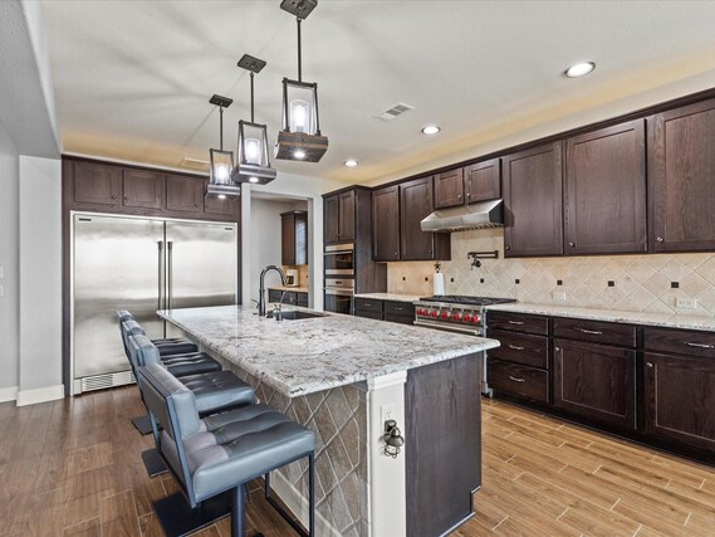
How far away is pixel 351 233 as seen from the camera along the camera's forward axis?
5514 millimetres

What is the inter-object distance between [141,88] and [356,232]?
302cm

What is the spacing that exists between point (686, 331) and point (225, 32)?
3.39m

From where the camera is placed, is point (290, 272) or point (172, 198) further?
point (290, 272)

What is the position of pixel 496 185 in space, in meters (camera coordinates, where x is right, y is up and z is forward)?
(1.42, 0.84, 3.91)

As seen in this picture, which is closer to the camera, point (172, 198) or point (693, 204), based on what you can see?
point (693, 204)

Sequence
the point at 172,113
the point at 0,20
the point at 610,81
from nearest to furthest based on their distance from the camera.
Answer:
the point at 0,20 → the point at 610,81 → the point at 172,113

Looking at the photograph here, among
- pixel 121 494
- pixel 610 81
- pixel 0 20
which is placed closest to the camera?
pixel 0 20

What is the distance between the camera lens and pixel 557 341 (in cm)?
308

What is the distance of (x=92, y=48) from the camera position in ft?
8.17

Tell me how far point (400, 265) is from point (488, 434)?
298 cm

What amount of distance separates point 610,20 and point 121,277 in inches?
188

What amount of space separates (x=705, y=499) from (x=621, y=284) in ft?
5.47

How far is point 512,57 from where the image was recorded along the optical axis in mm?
2598

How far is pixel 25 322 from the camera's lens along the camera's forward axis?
3.86m

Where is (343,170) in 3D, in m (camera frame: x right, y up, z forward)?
(-0.19, 1.42, 5.63)

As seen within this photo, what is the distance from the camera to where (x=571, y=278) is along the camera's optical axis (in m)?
3.57

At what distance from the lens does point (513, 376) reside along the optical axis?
341cm

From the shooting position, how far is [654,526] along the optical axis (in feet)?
6.00

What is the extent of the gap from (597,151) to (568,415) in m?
2.15

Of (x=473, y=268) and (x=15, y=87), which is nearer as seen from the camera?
(x=15, y=87)

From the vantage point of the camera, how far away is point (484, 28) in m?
2.29

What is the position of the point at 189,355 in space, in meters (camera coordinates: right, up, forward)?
(-1.21, -0.62, 2.84)
